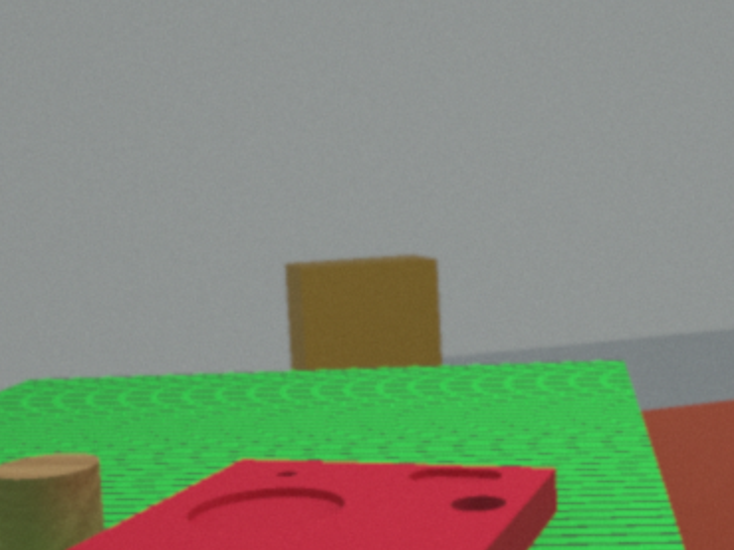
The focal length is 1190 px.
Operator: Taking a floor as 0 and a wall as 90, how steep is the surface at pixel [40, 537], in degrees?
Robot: 90 deg
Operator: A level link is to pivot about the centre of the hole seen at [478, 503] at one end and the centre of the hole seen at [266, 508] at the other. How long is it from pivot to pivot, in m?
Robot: 0.067 m
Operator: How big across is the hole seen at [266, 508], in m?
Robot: 0.050 m
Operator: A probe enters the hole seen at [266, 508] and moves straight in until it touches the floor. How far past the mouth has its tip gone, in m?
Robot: 0.003 m
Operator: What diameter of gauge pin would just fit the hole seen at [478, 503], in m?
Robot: 0.018 m
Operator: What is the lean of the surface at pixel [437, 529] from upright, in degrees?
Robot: 90 deg
